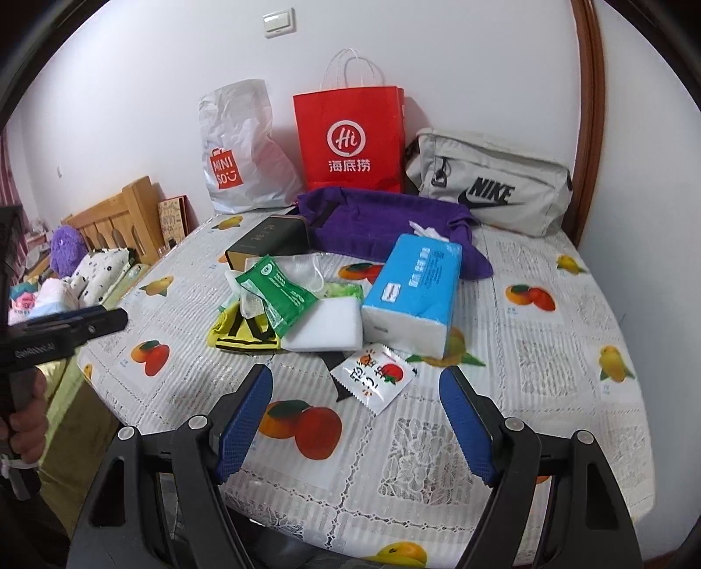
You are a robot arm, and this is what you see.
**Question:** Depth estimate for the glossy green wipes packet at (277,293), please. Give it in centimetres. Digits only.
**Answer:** 28.4

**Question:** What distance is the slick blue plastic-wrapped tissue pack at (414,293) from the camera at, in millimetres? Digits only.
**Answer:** 267

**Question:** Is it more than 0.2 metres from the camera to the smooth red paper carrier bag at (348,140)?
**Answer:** yes

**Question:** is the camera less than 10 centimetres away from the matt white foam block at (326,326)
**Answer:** no

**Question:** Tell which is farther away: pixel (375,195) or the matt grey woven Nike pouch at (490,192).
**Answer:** pixel (375,195)

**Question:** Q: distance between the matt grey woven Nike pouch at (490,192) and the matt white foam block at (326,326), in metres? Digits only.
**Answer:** 0.425

